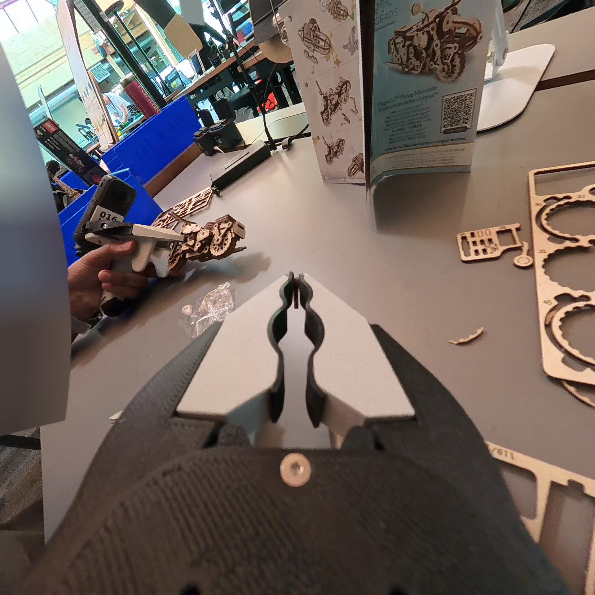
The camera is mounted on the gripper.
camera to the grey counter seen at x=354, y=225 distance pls Around 25.7 cm
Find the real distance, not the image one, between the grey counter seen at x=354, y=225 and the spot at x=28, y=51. Around 694.2 cm
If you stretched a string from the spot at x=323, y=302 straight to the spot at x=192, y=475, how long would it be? Around 7.4 cm
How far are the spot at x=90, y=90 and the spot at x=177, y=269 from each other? Around 114.2 cm
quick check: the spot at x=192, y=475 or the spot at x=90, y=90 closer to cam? The spot at x=192, y=475
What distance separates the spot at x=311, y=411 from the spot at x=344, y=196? Around 26.9 cm
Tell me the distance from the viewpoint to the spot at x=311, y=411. Around 8.2 cm
